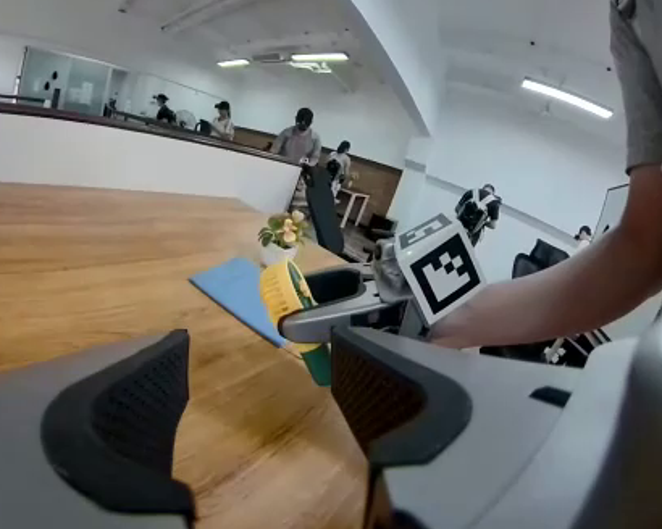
[request] Roughly how far is the point at column 349, row 413 from the fan at column 284, row 283 in the actual scene? A rough figure will do. Reply in plain English.
[reply] Estimated: 14 centimetres.
[request] What's the depth to the fan at column 284, row 283? A rough figure will do. Reply in plain English.
[reply] Estimated at 23 centimetres.
[request] Please determine how far apart the point at column 220, row 384 and the point at column 331, row 58 are. A rough figure will do. Reply in plain English.
[reply] Approximately 460 centimetres.
[request] What is the direct line distance between the point at column 364, row 129 and the point at column 284, row 321? A rough figure will do. Reply in plain English.
[reply] About 529 centimetres, straight-line.
[request] From where this photo was taken, how far away is the point at column 228, row 239? A rough figure will do. Reply in plain English.
[reply] I'd estimate 65 centimetres.
